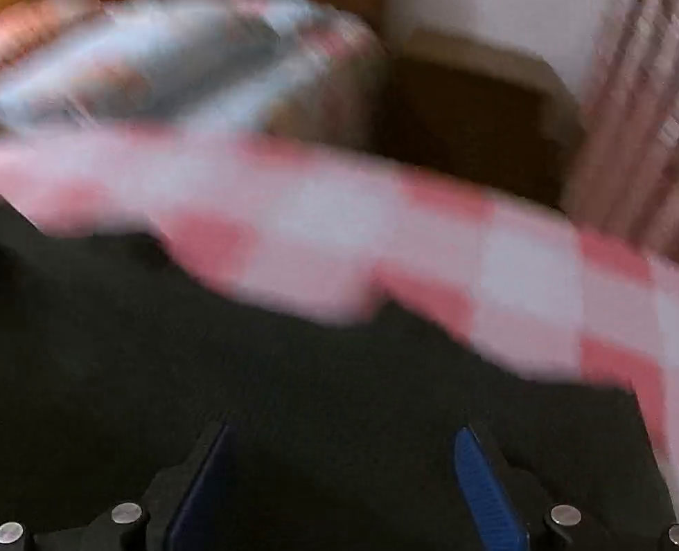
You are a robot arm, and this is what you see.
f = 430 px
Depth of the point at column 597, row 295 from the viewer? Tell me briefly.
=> Depth: 0.197 m.
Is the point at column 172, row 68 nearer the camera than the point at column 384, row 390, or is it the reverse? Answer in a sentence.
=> That would be the point at column 384, row 390.
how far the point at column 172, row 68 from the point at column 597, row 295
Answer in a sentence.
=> They're about 0.808 m apart.
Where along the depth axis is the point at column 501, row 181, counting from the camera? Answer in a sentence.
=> That's 1.234 m.
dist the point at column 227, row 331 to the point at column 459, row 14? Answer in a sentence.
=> I get 1.473 m.
